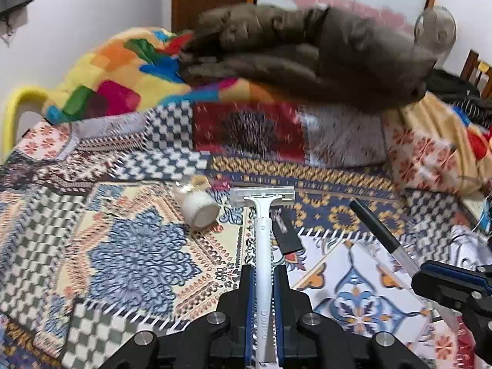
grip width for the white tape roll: 3.6 centimeters
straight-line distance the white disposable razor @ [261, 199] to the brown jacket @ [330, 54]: 30.7 centimeters
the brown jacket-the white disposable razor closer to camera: the white disposable razor
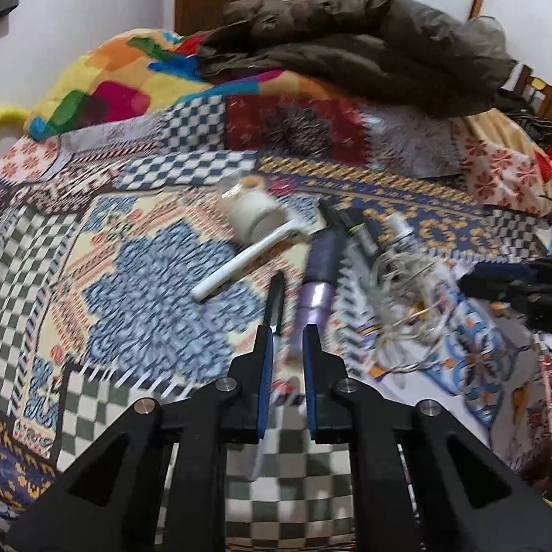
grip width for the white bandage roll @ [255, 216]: 3.5 centimeters
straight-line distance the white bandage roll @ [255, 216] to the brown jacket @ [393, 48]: 31.2 centimeters
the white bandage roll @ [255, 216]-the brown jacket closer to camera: the white bandage roll
